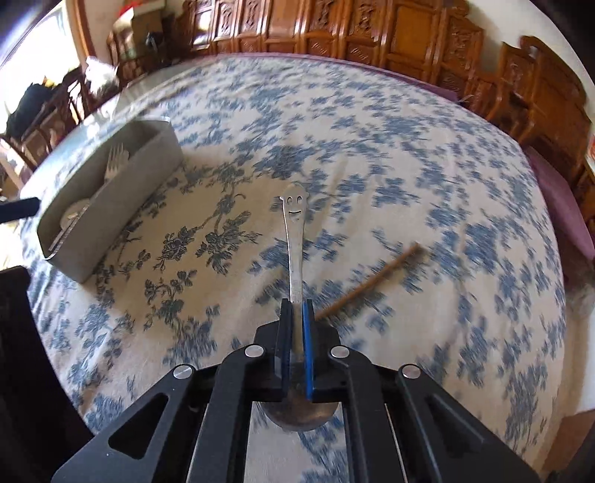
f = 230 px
The distance of the metal spoon at (294, 238) from the point at (166, 291) is about 112 millimeters.
The camera sees the point at (251, 194) at a depth of 209 millimeters.
The distance between the camera and the metal spoon at (294, 238) comes out to 146 millimeters.
From the viewpoint of this photo, the point at (166, 291) is 161 millimeters away.
